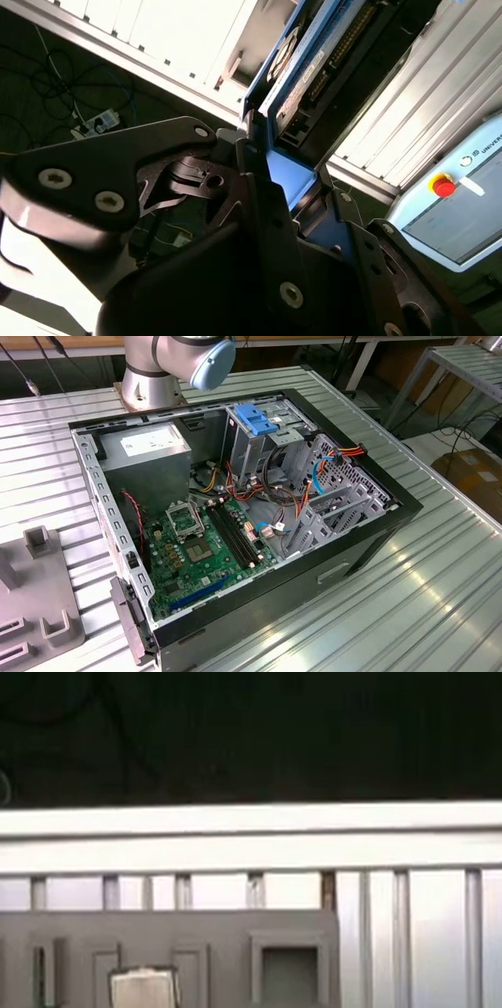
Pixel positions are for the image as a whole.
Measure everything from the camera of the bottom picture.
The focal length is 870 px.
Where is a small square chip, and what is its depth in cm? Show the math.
Position in the image: (148, 1002)
Endpoints: (110, 1002), (176, 1002)
Span in pixels = 176 - 110 = 66 px
Physical span ≈ 3.5 cm
Distance = focal length × physical span / span in pixels = 870 × 3.5 / 66 = 46.1 cm
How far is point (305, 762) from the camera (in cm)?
130.9
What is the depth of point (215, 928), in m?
0.466
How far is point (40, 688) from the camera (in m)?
1.303
